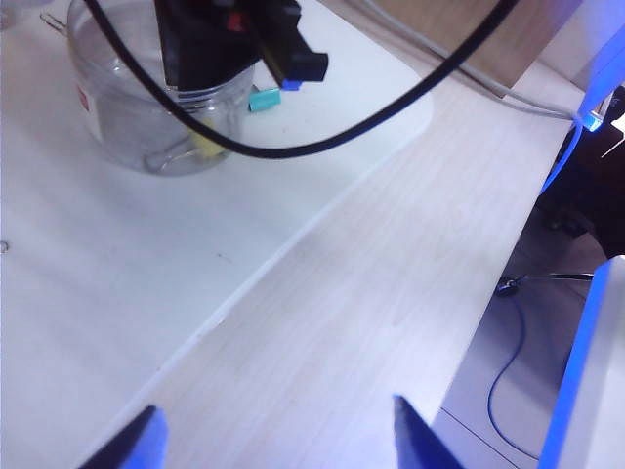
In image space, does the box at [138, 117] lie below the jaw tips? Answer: no
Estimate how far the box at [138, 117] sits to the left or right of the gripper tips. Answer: left by 9.3 centimeters
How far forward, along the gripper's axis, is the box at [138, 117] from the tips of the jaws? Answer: roughly 18.1 centimeters
